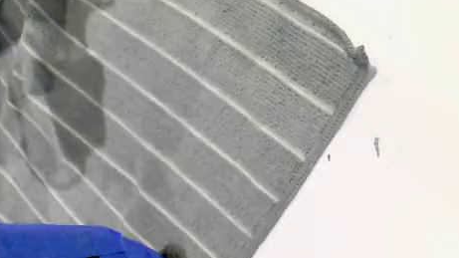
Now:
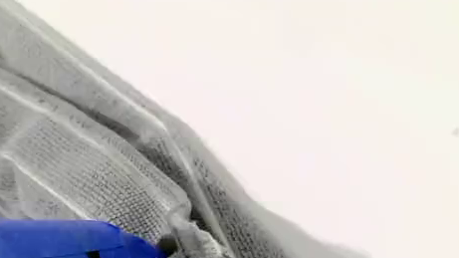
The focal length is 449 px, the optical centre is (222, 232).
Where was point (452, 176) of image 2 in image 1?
[323, 215]
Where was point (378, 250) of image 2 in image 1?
out of view
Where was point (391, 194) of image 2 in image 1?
[283, 218]
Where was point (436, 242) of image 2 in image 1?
out of view
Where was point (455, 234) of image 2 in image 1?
out of view
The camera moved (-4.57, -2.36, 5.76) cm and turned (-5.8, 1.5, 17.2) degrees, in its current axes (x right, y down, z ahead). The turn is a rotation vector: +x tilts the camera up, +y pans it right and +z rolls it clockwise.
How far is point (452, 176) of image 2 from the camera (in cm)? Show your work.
Match in image 1: (323, 215)
Lens distortion: small
Corrected for the turn = (323, 215) rotated by (5.8, -1.5, -17.2) degrees = (296, 142)
Parallax in x = 296 - 452 = -156 px
Pixels from centre = 296 - 222 = 74 px
Depth = (focal length * move right - pixels from centre * move ahead) / parallax = (449 * (-4.57) - 74 * 5.76) / (-156) = (-2051.93 - 426.24) / (-156) = -2478.17 / (-156) = 15.9 cm
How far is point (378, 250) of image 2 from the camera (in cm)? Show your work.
Match in image 1: out of view, so can't triangulate
Depth by eye: about 17.9 cm
